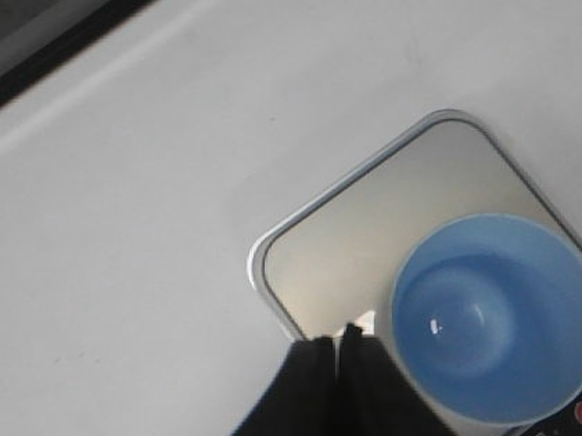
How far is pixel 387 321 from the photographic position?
31.7cm

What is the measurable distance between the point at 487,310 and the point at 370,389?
22.6cm

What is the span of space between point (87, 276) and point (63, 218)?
3.6cm

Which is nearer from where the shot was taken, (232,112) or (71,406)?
(71,406)

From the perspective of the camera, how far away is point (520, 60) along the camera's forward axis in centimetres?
37.6

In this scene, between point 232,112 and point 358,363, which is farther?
point 232,112

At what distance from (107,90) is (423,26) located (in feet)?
0.598

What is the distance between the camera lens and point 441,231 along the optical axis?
24.0cm

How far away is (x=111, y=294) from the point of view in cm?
37.0

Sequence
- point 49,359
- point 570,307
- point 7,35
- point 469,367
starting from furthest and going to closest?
point 49,359, point 7,35, point 469,367, point 570,307

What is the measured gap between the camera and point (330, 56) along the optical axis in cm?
38.6

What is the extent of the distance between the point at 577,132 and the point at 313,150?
0.144 meters

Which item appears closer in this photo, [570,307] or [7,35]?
[570,307]

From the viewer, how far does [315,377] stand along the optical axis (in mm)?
103

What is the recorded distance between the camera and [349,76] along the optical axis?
38.2 centimetres

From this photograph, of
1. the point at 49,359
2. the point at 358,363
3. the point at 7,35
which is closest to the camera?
the point at 358,363

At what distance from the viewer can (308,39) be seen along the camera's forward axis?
0.389 meters

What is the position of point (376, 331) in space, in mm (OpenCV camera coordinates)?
(40, 54, 318)

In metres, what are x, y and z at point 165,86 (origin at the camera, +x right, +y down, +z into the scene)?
(-0.070, -0.074, 0.391)

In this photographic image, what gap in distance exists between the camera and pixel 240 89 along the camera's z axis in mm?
387

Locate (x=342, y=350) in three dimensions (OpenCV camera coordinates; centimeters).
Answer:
(0.9, 2.2, 11.3)

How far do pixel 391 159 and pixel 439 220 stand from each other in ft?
0.127

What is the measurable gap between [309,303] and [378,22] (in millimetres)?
170
